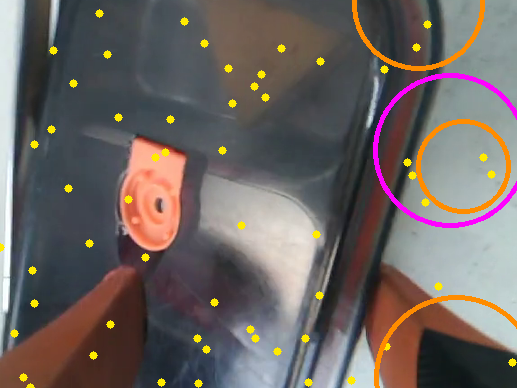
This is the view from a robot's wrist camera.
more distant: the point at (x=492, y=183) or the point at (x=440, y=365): the point at (x=492, y=183)
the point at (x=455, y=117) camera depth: 0.174 m
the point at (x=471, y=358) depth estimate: 0.076 m
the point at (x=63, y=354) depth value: 0.075 m
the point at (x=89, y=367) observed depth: 0.083 m
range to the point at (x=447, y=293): 0.189 m
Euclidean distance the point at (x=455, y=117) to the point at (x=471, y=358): 0.120 m
